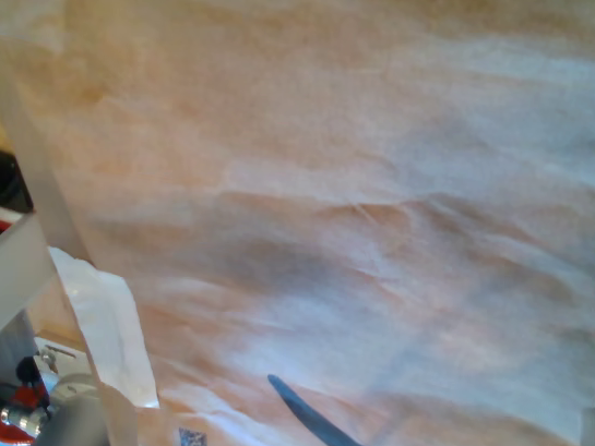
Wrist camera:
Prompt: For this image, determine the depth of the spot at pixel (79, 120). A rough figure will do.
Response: about 32 cm

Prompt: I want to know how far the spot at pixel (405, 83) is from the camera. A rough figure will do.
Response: about 24 cm

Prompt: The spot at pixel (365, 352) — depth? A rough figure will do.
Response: about 33 cm

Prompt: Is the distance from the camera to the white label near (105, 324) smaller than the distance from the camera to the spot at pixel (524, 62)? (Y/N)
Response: N

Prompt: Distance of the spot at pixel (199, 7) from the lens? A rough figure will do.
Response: about 25 cm

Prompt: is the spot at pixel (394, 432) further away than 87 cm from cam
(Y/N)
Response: N

